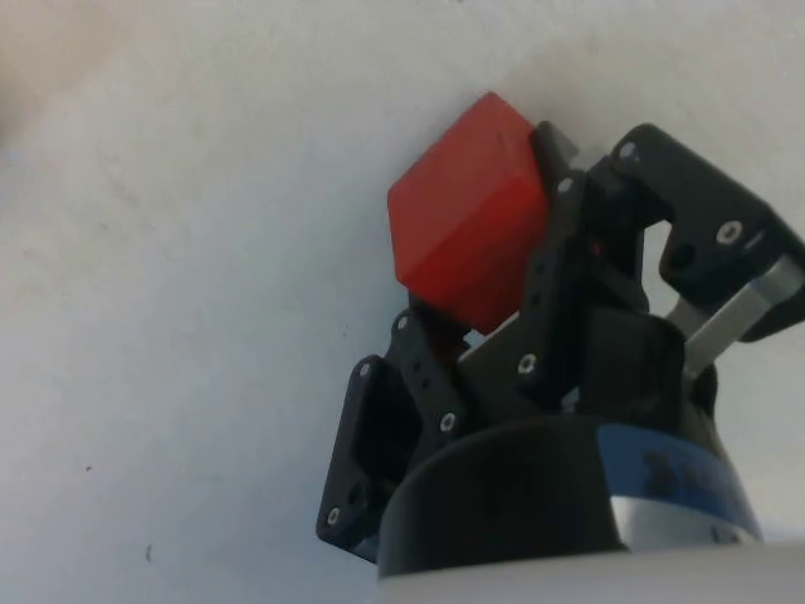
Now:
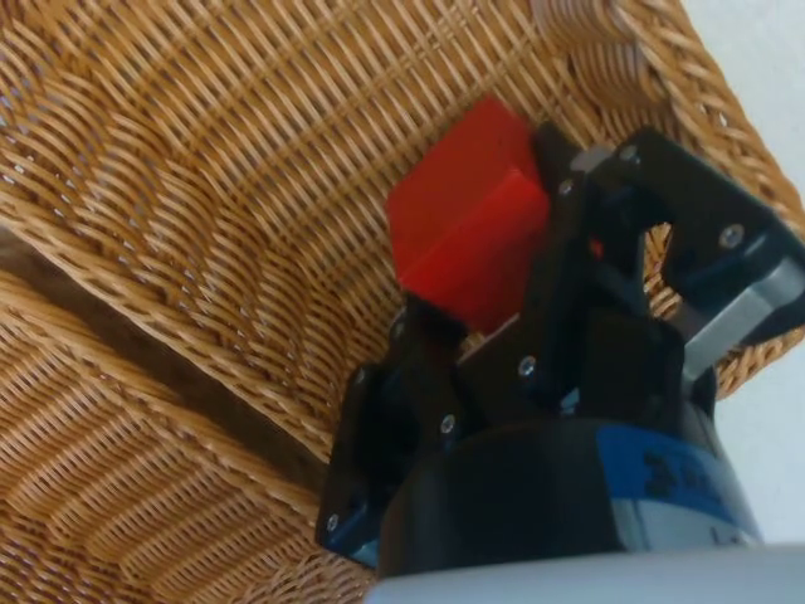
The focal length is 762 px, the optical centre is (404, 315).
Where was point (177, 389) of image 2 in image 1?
out of view
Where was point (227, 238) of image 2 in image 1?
out of view
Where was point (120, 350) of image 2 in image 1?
out of view
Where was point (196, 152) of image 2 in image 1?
out of view
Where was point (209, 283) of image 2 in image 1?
out of view
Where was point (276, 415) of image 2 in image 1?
out of view
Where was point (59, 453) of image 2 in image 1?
out of view
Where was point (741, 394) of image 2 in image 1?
out of view
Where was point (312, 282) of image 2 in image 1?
out of view
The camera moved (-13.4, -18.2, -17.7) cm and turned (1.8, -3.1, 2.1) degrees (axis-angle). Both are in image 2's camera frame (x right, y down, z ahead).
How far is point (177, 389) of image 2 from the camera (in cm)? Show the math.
Match in image 1: out of view, so can't triangulate
Estimated depth ≈ 29.3 cm
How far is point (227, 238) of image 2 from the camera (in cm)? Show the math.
Match in image 1: out of view, so can't triangulate
Estimated depth ≈ 28.6 cm
